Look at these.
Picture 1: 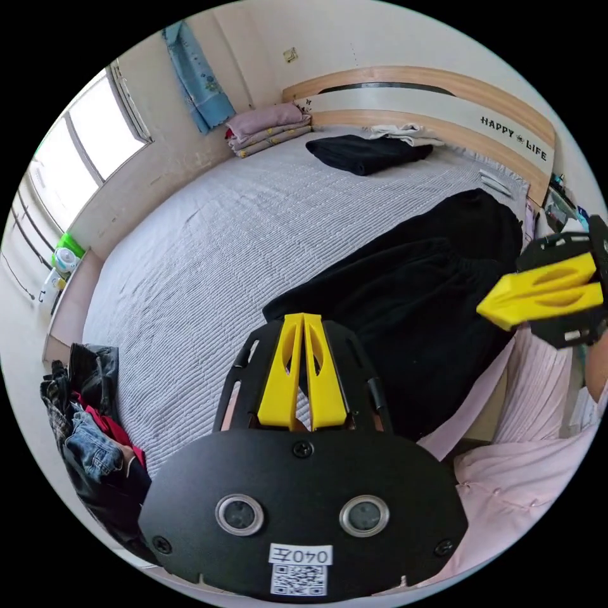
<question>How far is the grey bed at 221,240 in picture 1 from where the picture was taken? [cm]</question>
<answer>The distance from the camera to the grey bed at 221,240 in picture 1 comes out to 52 centimeters.</answer>
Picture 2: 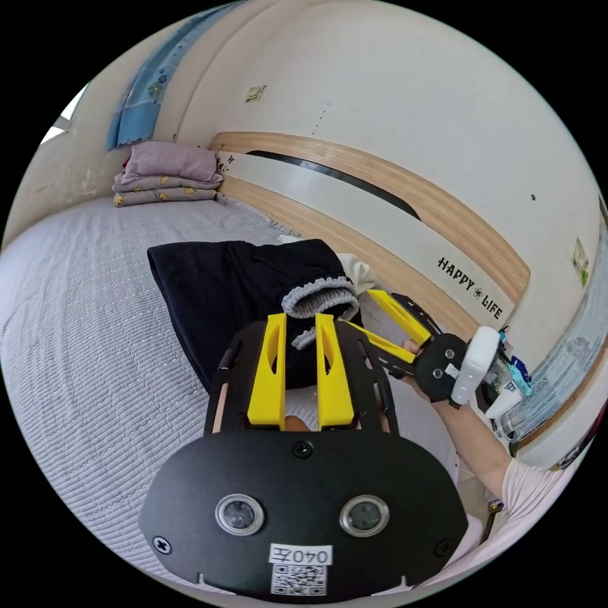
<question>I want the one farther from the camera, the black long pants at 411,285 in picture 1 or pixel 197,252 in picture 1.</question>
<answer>Ranking the black long pants at 411,285 in picture 1 and pixel 197,252 in picture 1 by depth, the farther comes out as pixel 197,252 in picture 1.</answer>
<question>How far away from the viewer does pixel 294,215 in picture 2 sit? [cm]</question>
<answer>Pixel 294,215 in picture 2 is at a depth of 88 centimeters.</answer>
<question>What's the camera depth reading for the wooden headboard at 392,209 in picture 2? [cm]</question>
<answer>The wooden headboard at 392,209 in picture 2 sits 66 centimeters from the camera.</answer>
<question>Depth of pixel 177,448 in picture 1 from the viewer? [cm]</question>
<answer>Pixel 177,448 in picture 1 has a depth from the camera of 23 centimeters.</answer>
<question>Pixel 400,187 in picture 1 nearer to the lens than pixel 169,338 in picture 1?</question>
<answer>No</answer>
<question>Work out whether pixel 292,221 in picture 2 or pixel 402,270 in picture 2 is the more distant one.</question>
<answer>Of pixel 292,221 in picture 2 and pixel 402,270 in picture 2, the one sitting further away is pixel 292,221 in picture 2.</answer>
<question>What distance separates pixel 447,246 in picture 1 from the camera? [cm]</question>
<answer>The range from the camera to pixel 447,246 in picture 1 is 27 centimeters.</answer>
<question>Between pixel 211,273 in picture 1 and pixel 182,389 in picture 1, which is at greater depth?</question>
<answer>Ranking pixel 211,273 in picture 1 and pixel 182,389 in picture 1 by depth, the farther comes out as pixel 211,273 in picture 1.</answer>
